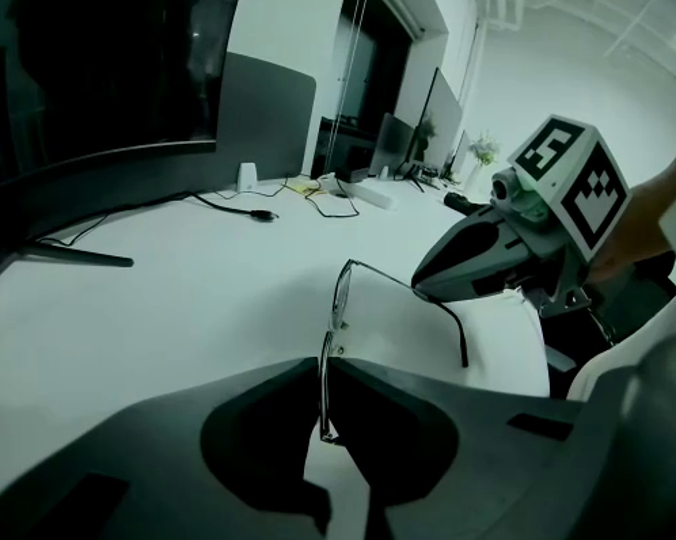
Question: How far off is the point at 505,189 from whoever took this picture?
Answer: 145 millimetres

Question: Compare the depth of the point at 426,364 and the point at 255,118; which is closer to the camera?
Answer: The point at 426,364

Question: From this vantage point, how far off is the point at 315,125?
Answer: 697 millimetres

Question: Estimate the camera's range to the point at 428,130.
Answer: 719 millimetres

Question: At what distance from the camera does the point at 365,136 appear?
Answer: 1219 millimetres

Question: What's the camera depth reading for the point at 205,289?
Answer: 180 millimetres

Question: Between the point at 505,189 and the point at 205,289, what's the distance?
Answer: 294 millimetres

